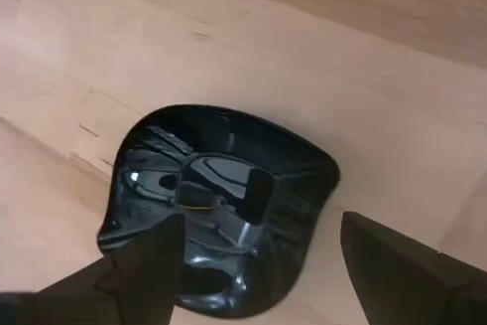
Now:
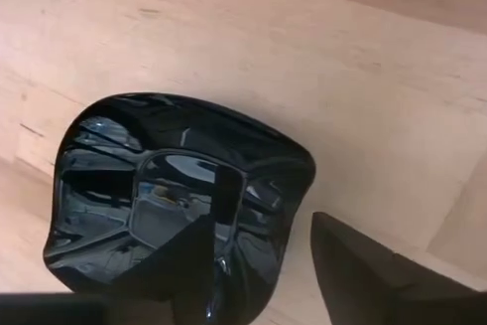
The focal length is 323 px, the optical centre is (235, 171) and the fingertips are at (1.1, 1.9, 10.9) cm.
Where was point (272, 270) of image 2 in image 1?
[296, 264]
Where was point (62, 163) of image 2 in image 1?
[124, 159]
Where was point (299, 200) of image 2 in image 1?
[323, 202]
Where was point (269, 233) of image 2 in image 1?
[295, 230]
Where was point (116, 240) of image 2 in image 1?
[162, 229]
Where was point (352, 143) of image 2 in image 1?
[372, 155]
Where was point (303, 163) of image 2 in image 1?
[329, 170]
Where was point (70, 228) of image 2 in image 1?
[123, 216]
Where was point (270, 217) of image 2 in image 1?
[296, 216]
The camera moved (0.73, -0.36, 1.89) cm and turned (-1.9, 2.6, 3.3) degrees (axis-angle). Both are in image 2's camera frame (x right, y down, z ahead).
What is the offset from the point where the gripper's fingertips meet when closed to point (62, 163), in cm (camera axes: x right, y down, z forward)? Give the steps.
Same point in image 1: (124, 159)
Lens distortion: small
Without the rotation = (124, 159) rotated by (1.9, -2.6, -3.3) degrees = (106, 155)
Disparity in x = 106 - 62 = 44 px
Pixels from centre = 106 - 235 = -129 px
Depth = (focal length · move right - pixels from centre · move ahead) / disparity = (323 · 0.73 - (-129) · 1.89) / 44 = (235.79 - (-243.81)) / 44 = 479.6 / 44 = 10.9 cm
Right of the camera = (x - centre x) · depth / focal length = (62 - 235) · 10.9 / 323 = -5.8 cm
Down from the camera = (y - centre y) · depth / focal length = (163 - 171) · 10.9 / 323 = -0.3 cm
Offset = (right, down, depth) - fingertips = (-5.8, -0.3, 10.9) - (1.1, 1.9, 10.9) = (-6.9, -2.2, 0.0) cm
Between the fingers? no
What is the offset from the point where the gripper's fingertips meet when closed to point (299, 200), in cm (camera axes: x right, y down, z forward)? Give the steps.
Same point in image 1: (323, 202)
Lens distortion: small
Without the rotation = (323, 202) rotated by (1.9, -2.6, -3.3) degrees = (309, 186)
Disparity in y = 186 - 200 = -14 px
Pixels from centre = 186 - 171 = 15 px
Depth = (focal length · move down - pixels from centre · move ahead) / disparity = (323 · (-0.36) - 15 · 1.89) / (-14) = (-116.28 - 28.35) / (-14) = -144.63 / (-14) = 10.3 cm
Right of the camera = (x - centre x) · depth / focal length = (299 - 235) · 10.3 / 323 = 2.0 cm
Down from the camera = (y - centre y) · depth / focal length = (200 - 171) · 10.3 / 323 = 0.9 cm
Offset = (right, down, depth) - fingertips = (2.0, 0.9, 10.3) - (1.1, 1.9, 10.9) = (0.9, -1.0, -0.6) cm
Between the fingers? maybe
